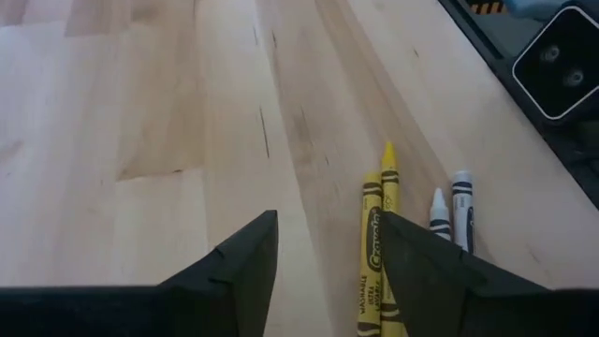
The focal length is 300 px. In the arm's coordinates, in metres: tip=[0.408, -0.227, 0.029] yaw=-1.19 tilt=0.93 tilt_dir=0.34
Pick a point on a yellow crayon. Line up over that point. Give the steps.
Yellow crayon: pixel (369, 312)
Spot straight below the gripper: (322, 250)
Offset right in the image ≈ 0.017 m
Offset up in the image ≈ -0.026 m
Image right, in the arm's axes = (cos(yaw), sin(yaw)) = (cos(-1.19), sin(-1.19)) = (0.372, -0.928)
Image up, in the arm's axes = (-sin(yaw), cos(yaw)) = (0.928, 0.372)
Move = offset right * image right + offset up * image up = 0.017 * (0.372, -0.928) + (-0.026) * (0.928, 0.372) = (-0.018, -0.025) m
New position = tip + move = (0.408, -0.227) + (-0.018, -0.025) = (0.390, -0.252) m
Distance to move = sqrt((-0.018)^2 + (-0.025)^2) = 0.031 m
Already lined up (within 0.02 m)? 0.031 >= 0.02, so no
